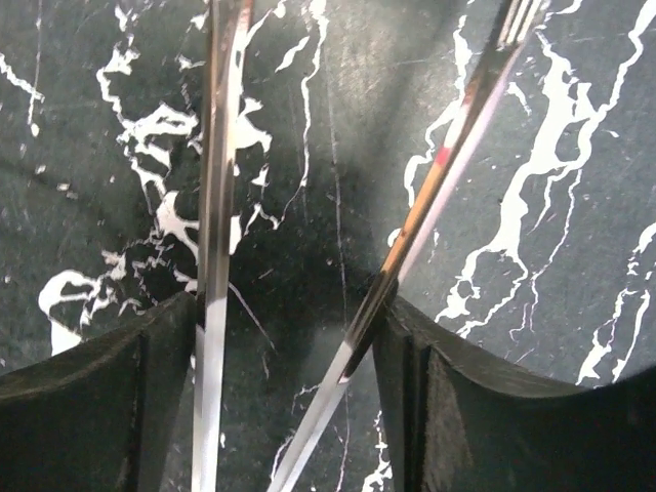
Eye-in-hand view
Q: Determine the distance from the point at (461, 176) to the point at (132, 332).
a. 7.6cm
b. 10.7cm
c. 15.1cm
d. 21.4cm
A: b
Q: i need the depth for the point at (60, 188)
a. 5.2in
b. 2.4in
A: a
